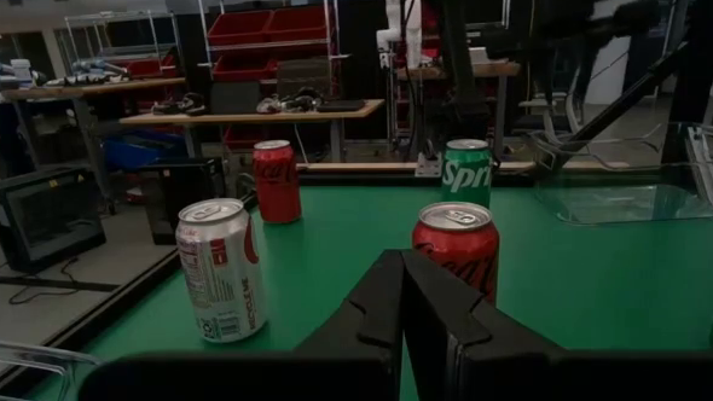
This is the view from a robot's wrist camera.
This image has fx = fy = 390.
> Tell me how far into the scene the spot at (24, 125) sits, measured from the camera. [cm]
Depth: 309.0 cm.
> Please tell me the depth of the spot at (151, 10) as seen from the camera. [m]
The spot at (151, 10) sits about 3.941 m away.
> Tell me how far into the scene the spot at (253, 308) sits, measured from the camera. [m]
It's roughly 0.356 m from the lens.
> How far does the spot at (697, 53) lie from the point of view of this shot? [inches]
Around 24.2 in.
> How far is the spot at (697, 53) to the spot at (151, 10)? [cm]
Somewhere around 455.6 cm.
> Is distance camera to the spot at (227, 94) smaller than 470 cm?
Yes
